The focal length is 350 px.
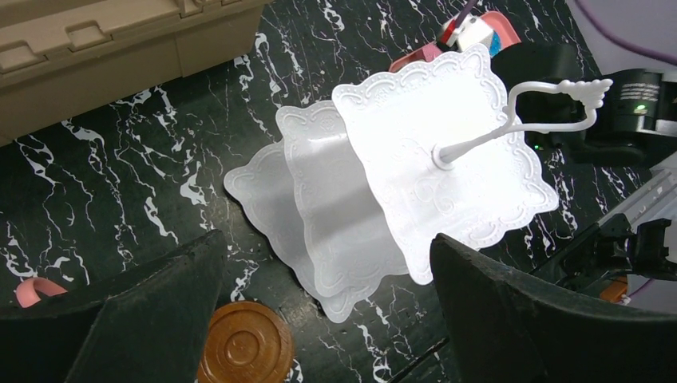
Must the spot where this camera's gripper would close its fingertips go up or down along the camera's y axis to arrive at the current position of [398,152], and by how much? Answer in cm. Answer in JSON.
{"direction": "up", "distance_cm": 4.8}

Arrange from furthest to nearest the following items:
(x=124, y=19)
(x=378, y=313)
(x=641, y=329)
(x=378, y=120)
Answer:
(x=378, y=313), (x=124, y=19), (x=378, y=120), (x=641, y=329)

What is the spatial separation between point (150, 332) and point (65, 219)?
0.404 meters

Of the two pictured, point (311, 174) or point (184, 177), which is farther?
point (184, 177)

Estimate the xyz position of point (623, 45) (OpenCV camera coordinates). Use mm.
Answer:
(600, -307, 703)

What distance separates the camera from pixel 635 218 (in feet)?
2.283

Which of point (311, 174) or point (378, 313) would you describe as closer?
point (311, 174)

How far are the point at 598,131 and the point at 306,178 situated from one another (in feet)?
0.884

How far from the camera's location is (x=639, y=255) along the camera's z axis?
550 mm

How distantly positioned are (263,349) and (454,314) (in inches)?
13.57

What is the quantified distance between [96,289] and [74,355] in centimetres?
2.6

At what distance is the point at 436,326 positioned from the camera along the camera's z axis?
51.9 centimetres

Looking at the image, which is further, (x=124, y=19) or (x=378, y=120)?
(x=124, y=19)

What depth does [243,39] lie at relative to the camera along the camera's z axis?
43.7 cm

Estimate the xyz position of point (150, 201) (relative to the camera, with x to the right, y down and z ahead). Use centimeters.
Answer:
(-22.5, 0.8, 42.5)

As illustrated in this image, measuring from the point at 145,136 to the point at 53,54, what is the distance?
0.180 metres

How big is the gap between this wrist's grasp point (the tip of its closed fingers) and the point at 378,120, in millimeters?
125

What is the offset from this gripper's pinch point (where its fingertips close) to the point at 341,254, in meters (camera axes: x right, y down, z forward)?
(0.012, 0.042, 0.201)

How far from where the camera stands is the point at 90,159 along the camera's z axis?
0.411 m

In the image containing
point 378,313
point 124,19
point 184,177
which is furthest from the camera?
point 378,313

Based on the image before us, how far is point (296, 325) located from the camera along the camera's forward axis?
1.500 ft

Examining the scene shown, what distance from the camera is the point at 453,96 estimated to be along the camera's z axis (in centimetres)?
26.9

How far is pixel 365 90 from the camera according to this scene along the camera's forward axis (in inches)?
9.54

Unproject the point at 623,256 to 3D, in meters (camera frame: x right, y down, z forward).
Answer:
(0.504, 0.107, 0.590)

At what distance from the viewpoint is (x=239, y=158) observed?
46.9 cm

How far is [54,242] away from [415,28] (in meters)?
0.610

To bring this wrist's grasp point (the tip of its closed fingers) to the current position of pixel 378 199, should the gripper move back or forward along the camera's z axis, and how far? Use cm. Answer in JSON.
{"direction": "forward", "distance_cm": 8.1}
